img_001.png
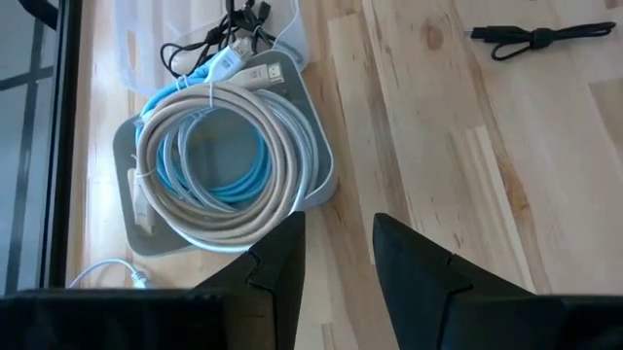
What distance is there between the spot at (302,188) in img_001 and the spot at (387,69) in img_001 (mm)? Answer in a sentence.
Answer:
The vector from the spot at (302,188) in img_001 to the spot at (387,69) in img_001 has a length of 176 mm.
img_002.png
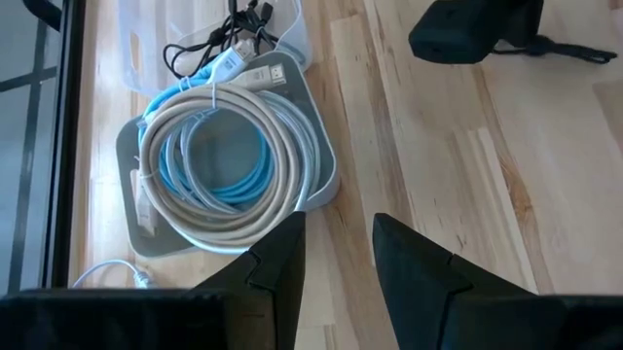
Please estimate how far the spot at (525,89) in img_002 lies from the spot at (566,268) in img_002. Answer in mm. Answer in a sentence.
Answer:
The spot at (566,268) in img_002 lies at a distance from the spot at (525,89) in img_002 of about 167 mm.
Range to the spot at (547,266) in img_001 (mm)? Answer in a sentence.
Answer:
The depth of the spot at (547,266) in img_001 is 267 mm.
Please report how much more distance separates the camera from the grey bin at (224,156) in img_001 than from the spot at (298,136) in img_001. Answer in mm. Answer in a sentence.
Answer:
Depth-wise, the grey bin at (224,156) in img_001 exceeds the spot at (298,136) in img_001 by 100 mm.
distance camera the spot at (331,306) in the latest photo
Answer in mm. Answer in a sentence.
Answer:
As far as I can tell, the spot at (331,306) in the latest photo is 301 mm from the camera.
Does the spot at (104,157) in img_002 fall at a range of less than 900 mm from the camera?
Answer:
yes
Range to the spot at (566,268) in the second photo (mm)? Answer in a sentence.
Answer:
The camera sees the spot at (566,268) in the second photo at a depth of 263 mm.
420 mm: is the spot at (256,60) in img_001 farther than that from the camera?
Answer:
no
